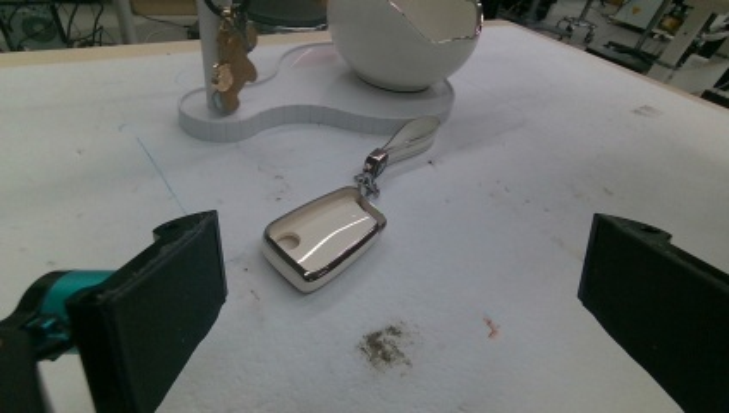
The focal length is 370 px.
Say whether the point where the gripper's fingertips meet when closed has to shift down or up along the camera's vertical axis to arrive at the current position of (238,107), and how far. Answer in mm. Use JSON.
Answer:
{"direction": "up", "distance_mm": 78}

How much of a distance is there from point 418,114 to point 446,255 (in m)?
0.143

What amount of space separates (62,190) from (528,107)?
1.335 feet

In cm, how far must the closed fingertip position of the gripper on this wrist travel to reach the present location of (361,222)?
9.6

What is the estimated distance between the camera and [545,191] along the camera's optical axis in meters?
0.283

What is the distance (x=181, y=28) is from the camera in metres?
2.134

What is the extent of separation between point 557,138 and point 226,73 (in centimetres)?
29.9

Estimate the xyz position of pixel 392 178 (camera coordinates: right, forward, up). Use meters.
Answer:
(0.020, 0.263, 0.020)

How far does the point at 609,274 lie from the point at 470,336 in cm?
10.3

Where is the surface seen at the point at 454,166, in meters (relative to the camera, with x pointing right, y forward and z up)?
(0.069, 0.288, 0.031)

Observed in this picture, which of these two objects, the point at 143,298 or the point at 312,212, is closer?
the point at 143,298

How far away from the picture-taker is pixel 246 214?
0.703 ft

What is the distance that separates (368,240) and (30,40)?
1614mm

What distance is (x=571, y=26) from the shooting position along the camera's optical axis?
11.416 ft

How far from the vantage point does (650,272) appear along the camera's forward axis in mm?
75

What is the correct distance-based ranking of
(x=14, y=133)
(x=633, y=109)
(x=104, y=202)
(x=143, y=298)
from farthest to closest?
1. (x=633, y=109)
2. (x=14, y=133)
3. (x=104, y=202)
4. (x=143, y=298)

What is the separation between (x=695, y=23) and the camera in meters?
1.540

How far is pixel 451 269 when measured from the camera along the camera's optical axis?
8.20 inches

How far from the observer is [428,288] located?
0.196 meters

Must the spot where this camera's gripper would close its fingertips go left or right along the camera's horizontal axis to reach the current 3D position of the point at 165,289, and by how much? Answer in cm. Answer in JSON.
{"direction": "left", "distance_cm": 4.6}

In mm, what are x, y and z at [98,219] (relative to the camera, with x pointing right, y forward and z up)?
(-140, 195, -7)

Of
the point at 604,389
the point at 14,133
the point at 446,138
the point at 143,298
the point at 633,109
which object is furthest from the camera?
the point at 633,109

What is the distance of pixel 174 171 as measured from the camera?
0.761ft

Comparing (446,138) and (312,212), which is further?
(446,138)

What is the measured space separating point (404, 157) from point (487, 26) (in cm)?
50.1

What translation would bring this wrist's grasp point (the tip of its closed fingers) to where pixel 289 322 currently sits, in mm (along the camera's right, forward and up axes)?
(-44, 55, -45)

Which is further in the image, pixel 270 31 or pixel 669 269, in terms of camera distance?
pixel 270 31
